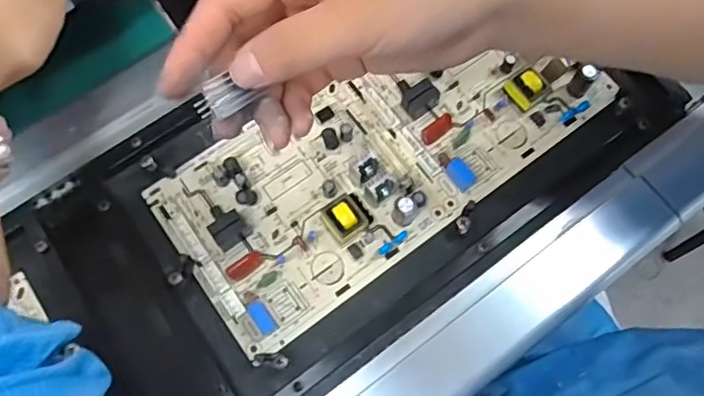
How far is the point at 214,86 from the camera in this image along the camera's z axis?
0.705 ft

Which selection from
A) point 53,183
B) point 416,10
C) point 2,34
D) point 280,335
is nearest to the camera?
point 416,10

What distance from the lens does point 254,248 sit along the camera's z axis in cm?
33.6

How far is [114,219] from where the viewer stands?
34.1cm

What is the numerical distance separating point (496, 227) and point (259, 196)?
0.15m

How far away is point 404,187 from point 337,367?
0.11 metres

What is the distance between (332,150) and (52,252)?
0.585 feet

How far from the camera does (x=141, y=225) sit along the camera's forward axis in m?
0.34

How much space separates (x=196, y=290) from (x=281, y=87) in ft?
0.48

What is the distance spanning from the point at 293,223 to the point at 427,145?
9.8 cm

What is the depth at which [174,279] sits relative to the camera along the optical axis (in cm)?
31.7

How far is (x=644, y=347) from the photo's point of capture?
0.30 m

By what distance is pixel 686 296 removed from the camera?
3.481 feet

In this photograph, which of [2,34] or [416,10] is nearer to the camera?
[416,10]

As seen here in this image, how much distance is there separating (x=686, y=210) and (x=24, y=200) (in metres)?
0.40

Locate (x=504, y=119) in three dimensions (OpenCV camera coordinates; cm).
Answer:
(9.9, -5.1, 36.2)

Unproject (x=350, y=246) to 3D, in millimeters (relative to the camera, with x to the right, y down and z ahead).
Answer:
(-1, 29, 335)

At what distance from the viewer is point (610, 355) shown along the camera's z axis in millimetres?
315

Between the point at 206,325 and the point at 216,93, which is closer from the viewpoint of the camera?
the point at 216,93

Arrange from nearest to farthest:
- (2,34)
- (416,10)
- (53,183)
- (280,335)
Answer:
(416,10) → (2,34) → (280,335) → (53,183)

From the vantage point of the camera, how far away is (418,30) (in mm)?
207

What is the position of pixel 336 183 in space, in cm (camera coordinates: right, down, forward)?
(-1.0, -0.9, 34.8)

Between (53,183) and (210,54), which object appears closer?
(210,54)
